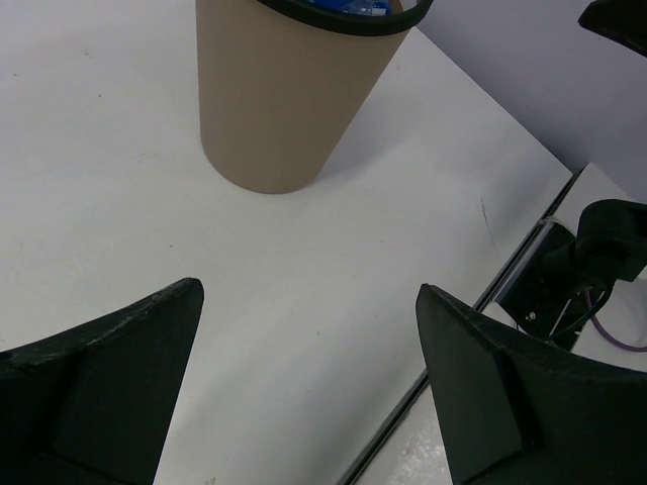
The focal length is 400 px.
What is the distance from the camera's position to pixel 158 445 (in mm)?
114

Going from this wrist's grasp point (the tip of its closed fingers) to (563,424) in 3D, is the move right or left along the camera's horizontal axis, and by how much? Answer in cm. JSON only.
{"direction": "right", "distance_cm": 4.2}

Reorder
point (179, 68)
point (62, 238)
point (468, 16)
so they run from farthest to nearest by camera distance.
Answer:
point (468, 16) → point (179, 68) → point (62, 238)

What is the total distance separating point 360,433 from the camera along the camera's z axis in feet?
1.27

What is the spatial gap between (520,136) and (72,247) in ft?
2.23

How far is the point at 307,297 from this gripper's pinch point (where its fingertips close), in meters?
0.28

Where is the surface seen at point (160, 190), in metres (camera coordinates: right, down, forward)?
(-0.178, -0.061, 0.430)

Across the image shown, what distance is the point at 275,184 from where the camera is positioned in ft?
1.49

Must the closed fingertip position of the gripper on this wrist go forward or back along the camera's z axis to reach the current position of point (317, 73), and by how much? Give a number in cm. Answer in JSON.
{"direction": "forward", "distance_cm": 15.3}

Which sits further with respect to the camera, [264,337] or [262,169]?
[262,169]

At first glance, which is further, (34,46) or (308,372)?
(34,46)

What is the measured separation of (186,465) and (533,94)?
2.498ft

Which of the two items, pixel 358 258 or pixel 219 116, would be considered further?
pixel 358 258

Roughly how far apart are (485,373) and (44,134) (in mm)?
490

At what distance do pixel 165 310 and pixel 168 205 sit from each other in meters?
0.34

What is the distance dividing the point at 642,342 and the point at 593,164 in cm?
31.7

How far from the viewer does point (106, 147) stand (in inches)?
17.04

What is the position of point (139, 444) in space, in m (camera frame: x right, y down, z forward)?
(-0.048, 0.051, 0.102)

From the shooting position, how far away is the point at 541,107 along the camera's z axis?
2.304ft

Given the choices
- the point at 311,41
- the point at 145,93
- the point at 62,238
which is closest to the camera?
the point at 311,41

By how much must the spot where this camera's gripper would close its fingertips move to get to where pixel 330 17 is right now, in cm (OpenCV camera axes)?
(1.0, -16.6, 10.8)

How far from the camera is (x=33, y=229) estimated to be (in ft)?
1.22

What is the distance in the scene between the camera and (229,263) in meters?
0.42

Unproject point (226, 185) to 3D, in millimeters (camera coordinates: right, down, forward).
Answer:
(-112, -70, 460)

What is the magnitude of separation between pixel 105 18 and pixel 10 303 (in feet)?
1.26

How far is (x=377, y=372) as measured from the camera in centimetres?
41.9

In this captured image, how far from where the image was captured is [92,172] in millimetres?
415
